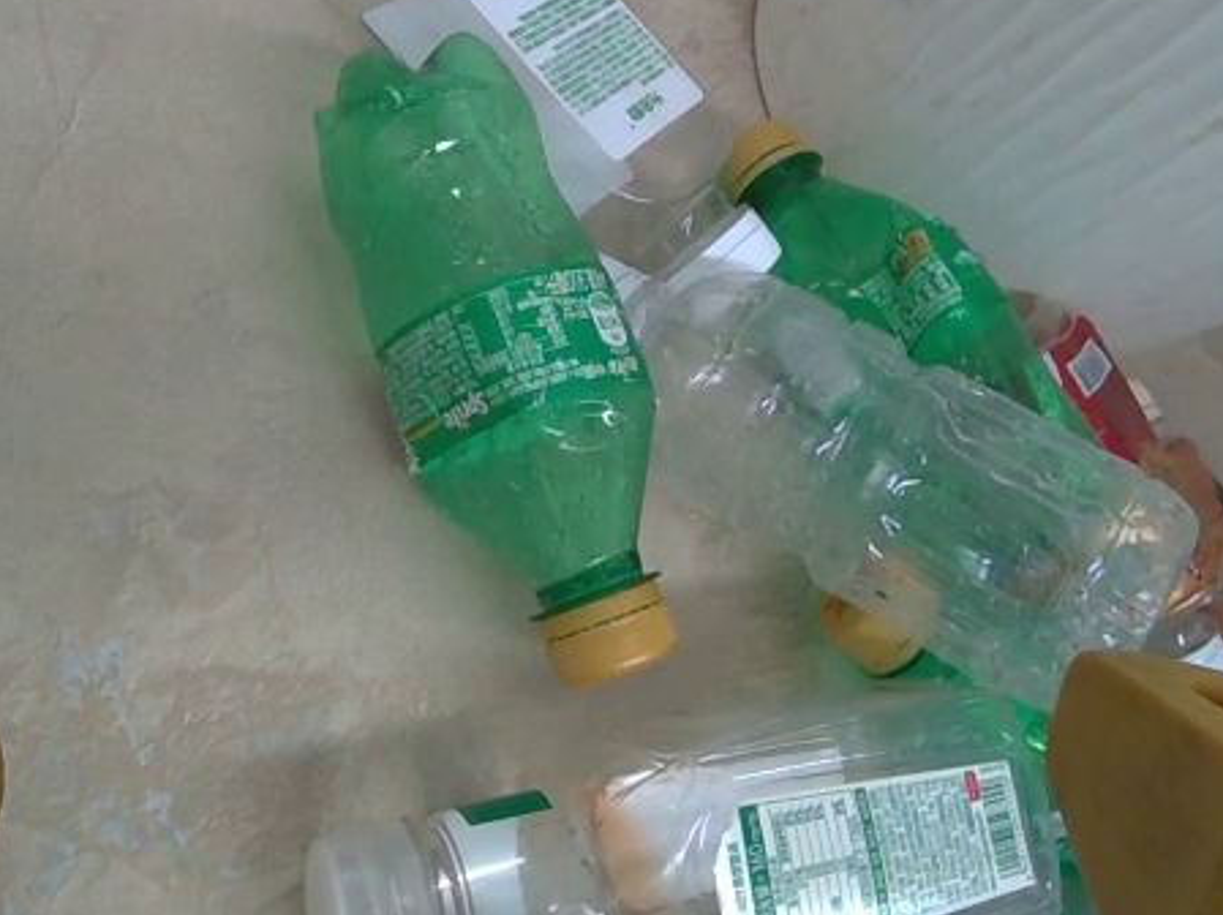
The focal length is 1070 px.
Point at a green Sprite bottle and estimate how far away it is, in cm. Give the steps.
Pixel: (488, 358)
Edges: (420, 69), (608, 678)
Apparent span = sqrt((608 - 420)^2 + (678 - 69)^2) = 637 px
Real span ≈ 15.2 cm
Distance from the camera = focal length * real span / apparent span = 1070 * 15.2 / 637 = 25.5 cm
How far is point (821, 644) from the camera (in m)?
0.317
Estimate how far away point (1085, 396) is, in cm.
32.3
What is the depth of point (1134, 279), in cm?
34.0
